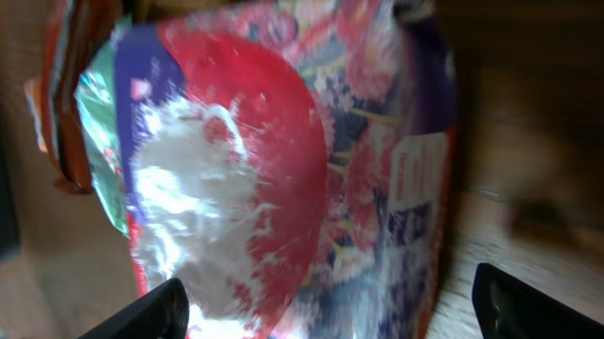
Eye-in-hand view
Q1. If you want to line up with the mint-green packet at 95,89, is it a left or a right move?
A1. left

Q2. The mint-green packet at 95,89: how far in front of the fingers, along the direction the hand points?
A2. around 0.081 m

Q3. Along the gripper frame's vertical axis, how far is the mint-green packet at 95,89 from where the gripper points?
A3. 0.047 m up

